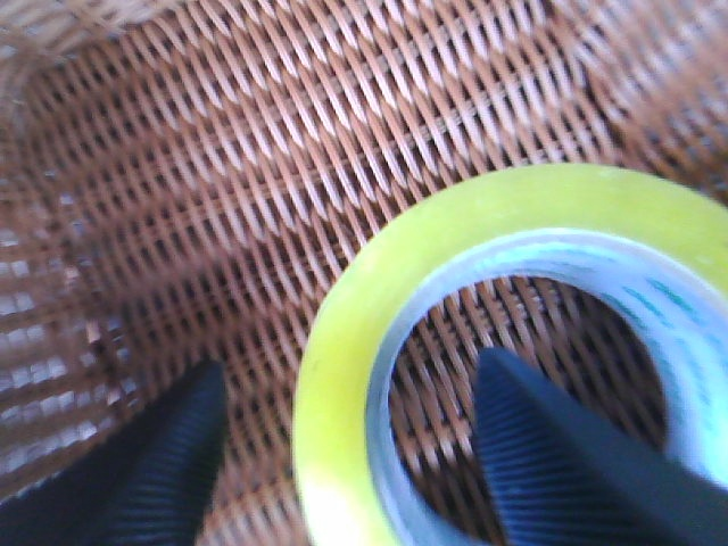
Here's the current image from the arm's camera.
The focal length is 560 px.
The distance from the camera to the tape at (340,374) comes out to 130 mm.
From the viewpoint of this photo, point (134,266) is 192 mm away.
The distance between the lens and point (327,190) is 188 mm.
